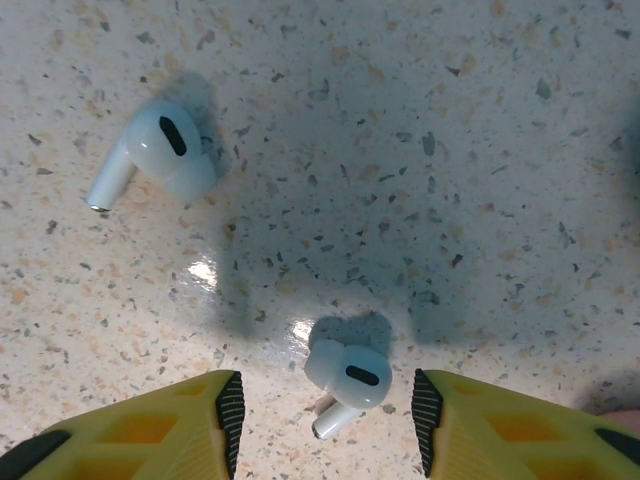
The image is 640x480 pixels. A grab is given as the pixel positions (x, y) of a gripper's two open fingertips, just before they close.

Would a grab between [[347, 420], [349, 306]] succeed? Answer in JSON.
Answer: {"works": true}

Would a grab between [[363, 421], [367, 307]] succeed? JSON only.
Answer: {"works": true}

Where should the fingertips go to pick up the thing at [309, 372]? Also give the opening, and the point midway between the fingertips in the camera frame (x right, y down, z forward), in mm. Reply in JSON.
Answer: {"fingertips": [[344, 419], [348, 307]], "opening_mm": 36, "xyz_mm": [7, 33, 105]}

